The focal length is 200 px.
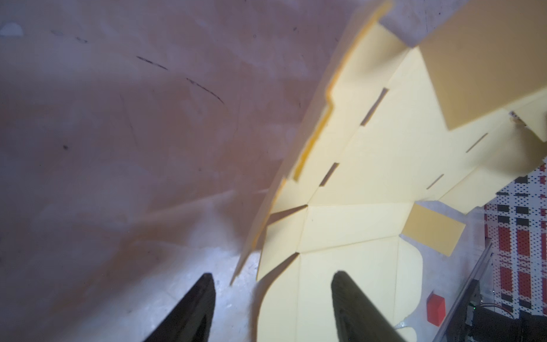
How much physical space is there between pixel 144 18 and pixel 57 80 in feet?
0.160

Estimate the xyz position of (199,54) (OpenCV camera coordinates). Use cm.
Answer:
(-4.4, -6.5, 11.8)

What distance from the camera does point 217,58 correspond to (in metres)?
0.124

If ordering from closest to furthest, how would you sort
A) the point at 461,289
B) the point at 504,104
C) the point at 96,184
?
the point at 504,104
the point at 96,184
the point at 461,289

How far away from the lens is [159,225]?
4.23 inches

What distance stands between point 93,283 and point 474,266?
715mm

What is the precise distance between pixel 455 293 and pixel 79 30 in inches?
24.28

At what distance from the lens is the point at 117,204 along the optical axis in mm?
97

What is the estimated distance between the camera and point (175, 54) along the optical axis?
0.111 m

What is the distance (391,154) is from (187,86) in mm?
130

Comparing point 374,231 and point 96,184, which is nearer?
point 96,184

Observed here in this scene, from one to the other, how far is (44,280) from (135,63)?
0.099 meters

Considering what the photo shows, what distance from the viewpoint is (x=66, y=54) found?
0.285ft

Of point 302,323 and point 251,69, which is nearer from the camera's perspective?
point 251,69

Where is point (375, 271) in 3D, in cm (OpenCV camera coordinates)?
(10.8, 9.9, 20.9)

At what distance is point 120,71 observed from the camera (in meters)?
0.097

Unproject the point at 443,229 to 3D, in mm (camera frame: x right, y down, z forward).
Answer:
(169, 55, 197)

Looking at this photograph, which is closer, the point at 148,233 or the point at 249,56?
the point at 148,233

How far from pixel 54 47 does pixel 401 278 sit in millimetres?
339

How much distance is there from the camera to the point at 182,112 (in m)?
0.113

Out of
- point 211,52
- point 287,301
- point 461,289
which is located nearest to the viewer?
point 211,52

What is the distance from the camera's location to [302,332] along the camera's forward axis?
16.0cm

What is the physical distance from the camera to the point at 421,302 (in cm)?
30.1
